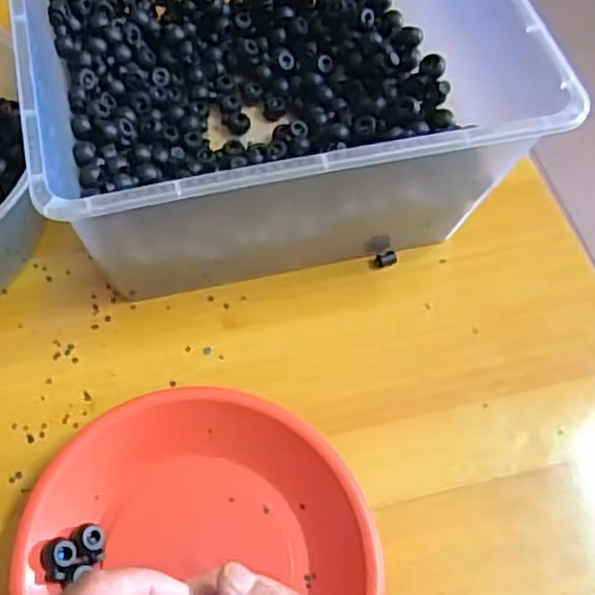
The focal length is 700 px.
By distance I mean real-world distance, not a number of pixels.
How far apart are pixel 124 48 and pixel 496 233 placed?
0.306 m

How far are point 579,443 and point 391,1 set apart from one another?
35.1 cm

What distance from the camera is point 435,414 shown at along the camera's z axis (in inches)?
18.11

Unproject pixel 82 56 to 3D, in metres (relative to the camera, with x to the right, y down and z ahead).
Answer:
(-0.157, -0.176, 0.495)

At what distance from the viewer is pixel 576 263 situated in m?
0.511

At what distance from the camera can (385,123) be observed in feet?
1.621

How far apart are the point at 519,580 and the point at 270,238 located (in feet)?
0.814

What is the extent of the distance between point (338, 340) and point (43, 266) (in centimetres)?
21.3

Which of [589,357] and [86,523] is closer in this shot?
[86,523]

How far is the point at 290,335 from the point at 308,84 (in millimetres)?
204

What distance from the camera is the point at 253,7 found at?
0.568m

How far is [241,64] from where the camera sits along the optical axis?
1.831 ft

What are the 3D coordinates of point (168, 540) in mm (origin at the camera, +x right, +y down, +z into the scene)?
(-76, 144, 404)

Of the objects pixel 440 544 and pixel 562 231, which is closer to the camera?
pixel 440 544

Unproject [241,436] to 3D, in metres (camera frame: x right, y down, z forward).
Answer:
(-0.034, 0.084, 0.419)

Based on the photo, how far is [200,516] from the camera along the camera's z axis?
1.347ft

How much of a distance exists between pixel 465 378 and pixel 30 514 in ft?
0.931

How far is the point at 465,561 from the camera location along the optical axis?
41.8 cm

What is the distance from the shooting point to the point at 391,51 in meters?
0.517

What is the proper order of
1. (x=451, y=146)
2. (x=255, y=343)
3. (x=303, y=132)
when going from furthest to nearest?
(x=303, y=132) > (x=255, y=343) > (x=451, y=146)

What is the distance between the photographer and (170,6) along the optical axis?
555mm

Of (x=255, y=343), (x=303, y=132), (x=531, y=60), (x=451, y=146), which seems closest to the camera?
(x=451, y=146)

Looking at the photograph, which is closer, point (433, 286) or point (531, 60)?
point (531, 60)
